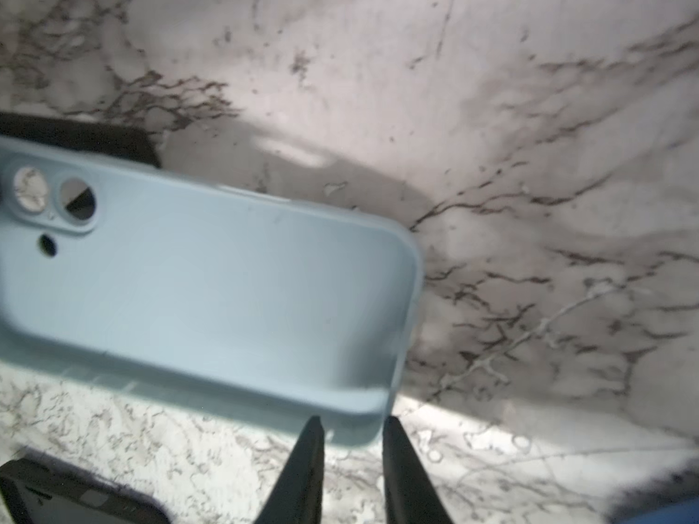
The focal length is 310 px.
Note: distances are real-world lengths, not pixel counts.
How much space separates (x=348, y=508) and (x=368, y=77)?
0.490ft

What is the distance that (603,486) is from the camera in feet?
0.300

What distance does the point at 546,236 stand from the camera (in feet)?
0.270

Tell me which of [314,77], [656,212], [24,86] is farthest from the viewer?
[24,86]

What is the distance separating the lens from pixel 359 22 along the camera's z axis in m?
0.087

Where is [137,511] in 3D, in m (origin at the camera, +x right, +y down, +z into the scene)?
(-0.118, 0.131, 0.177)

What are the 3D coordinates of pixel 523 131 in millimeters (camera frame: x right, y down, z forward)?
(45, -31, 79)

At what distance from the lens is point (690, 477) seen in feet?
0.273

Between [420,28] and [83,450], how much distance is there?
27.0cm

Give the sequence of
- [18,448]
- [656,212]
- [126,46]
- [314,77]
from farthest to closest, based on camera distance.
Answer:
1. [18,448]
2. [126,46]
3. [314,77]
4. [656,212]

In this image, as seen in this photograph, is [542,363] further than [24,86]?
No

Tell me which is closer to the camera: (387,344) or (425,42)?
(425,42)

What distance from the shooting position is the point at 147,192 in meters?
0.108

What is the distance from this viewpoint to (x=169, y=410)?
0.509 feet

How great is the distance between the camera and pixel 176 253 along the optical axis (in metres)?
0.111

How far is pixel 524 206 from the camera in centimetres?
8.2

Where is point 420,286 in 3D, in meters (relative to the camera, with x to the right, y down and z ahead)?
(0.022, 0.007, 0.095)

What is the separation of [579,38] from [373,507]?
15.5 cm

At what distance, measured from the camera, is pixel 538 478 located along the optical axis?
0.098m

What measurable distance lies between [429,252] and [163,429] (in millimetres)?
158

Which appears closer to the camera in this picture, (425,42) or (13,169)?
(425,42)

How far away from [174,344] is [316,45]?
111 mm

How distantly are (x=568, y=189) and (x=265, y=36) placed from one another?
97 mm
